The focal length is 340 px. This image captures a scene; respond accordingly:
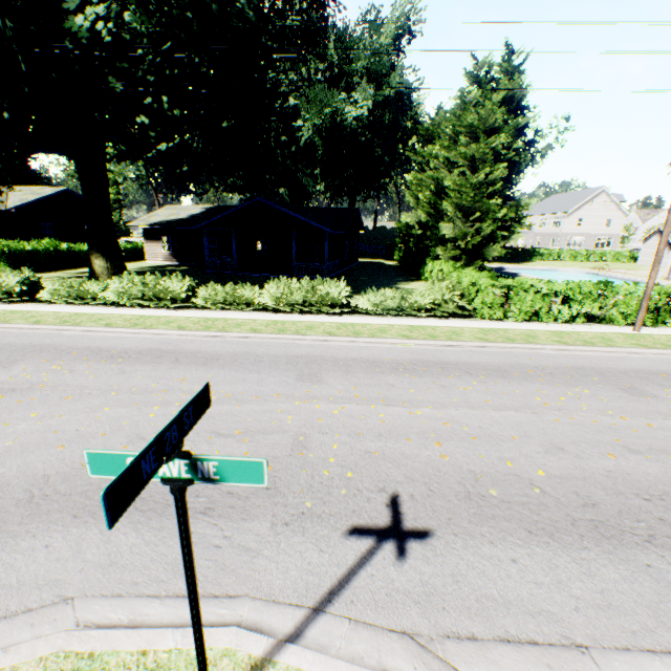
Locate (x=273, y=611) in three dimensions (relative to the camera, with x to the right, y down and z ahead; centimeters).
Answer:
(-61, 268, 326)

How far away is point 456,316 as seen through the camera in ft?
48.8

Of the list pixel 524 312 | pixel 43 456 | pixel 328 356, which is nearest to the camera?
pixel 43 456

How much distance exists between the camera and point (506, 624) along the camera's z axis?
10.5 feet

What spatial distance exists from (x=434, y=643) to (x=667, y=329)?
16767 millimetres

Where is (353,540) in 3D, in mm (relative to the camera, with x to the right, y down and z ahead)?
(220, 2453, 4016)

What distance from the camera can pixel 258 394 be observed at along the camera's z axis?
7516 millimetres

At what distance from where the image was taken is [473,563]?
377 centimetres

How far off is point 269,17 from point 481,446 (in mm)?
18954

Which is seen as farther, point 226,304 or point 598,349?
point 226,304

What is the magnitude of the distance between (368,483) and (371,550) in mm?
1089

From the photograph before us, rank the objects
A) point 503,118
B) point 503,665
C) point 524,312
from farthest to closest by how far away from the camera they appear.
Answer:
point 503,118 → point 524,312 → point 503,665

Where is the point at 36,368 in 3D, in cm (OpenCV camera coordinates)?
(-764, 84, 856)

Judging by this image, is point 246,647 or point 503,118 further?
point 503,118

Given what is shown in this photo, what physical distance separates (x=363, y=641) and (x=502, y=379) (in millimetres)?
7198

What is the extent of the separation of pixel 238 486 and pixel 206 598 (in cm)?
153

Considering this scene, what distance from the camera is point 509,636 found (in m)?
3.09

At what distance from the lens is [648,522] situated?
438 cm

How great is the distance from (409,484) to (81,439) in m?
5.52

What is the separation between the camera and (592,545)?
4.03 metres

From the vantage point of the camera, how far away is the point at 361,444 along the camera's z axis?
5863mm

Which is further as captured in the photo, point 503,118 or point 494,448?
point 503,118

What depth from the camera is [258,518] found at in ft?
14.2
